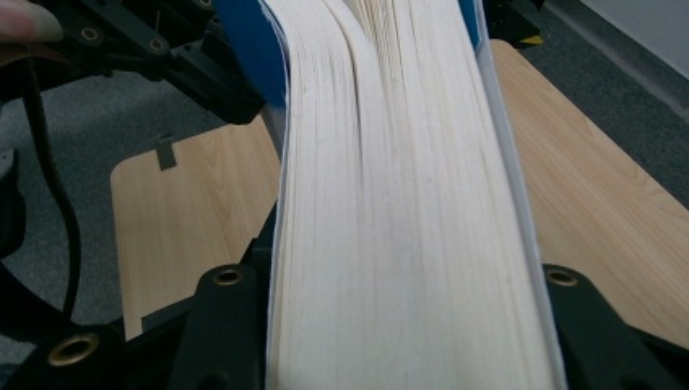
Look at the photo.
Question: Camera distance of the whole page block @ (407, 203)?
A: 1.5 in
B: 2.7 in
Answer: B

Question: Camera distance of the spot at pixel (584, 101)?
A: 49.5 in
B: 208.1 in
C: 128.9 in
D: 79.9 in
Answer: A

Question: Camera distance of the spot at pixel (403, 225)?
A: 2.7 in
B: 5.6 in
Answer: A

Question: Camera distance of the spot at pixel (559, 46)?
A: 55.8 in
B: 81.2 in
Answer: A

Question: Camera distance of the spot at pixel (652, 327)?
A: 49.8 in
B: 25.4 in
C: 6.6 in
D: 12.9 in
Answer: D

Question: Camera distance of the spot at pixel (125, 112)?
A: 34.7 in
B: 52.6 in
Answer: B

Question: What's the camera's distance to the spot at pixel (496, 309)?
A: 2.4 in
B: 5.0 in
Answer: A

Question: distance camera the spot at pixel (143, 312)
A: 33.1 in
B: 14.0 in
C: 21.5 in
D: 50.9 in
Answer: B

